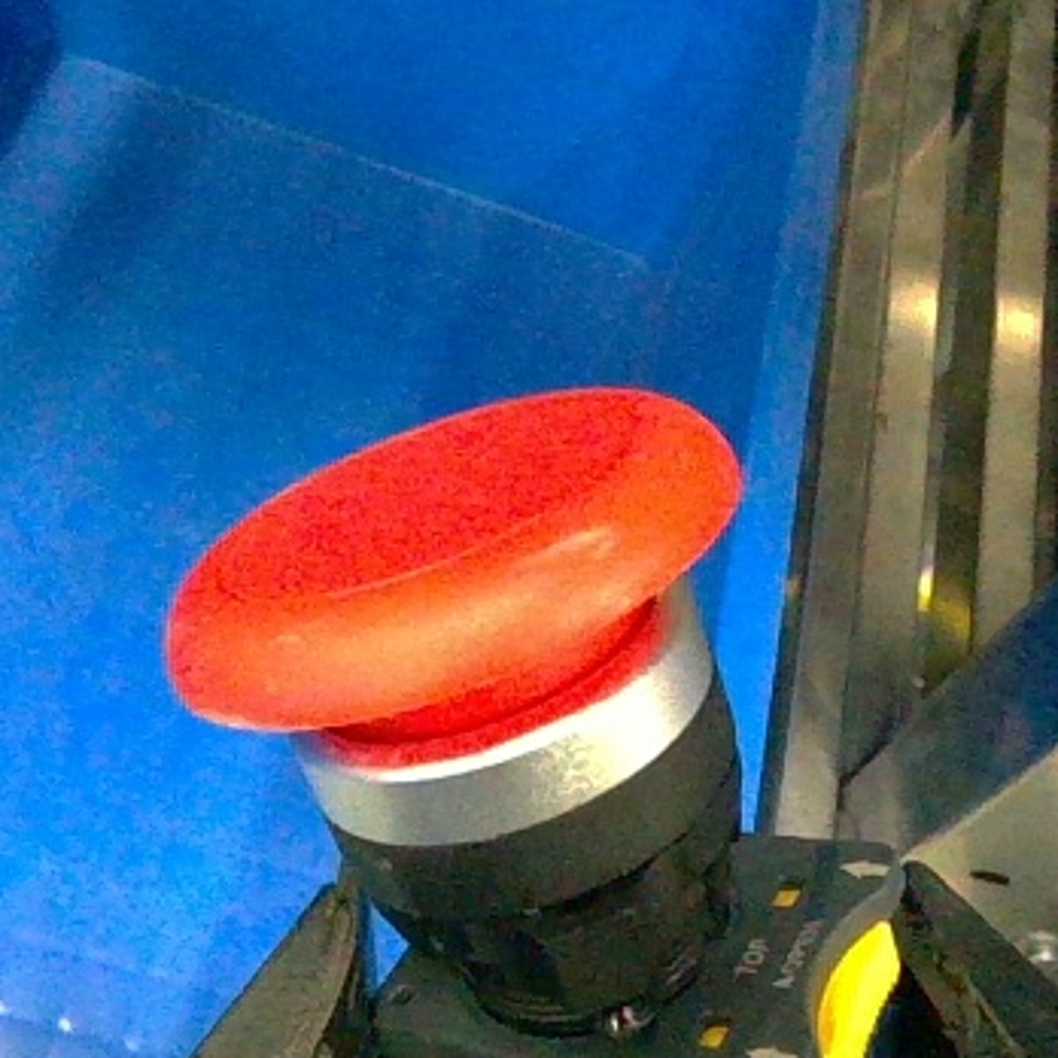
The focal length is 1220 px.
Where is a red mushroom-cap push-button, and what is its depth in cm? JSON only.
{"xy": [448, 551], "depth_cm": 6.8}
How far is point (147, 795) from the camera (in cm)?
39.5
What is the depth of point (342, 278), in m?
0.525
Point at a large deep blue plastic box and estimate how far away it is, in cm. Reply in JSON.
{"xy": [10, 509], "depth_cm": 43.2}
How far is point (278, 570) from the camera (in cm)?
7.4
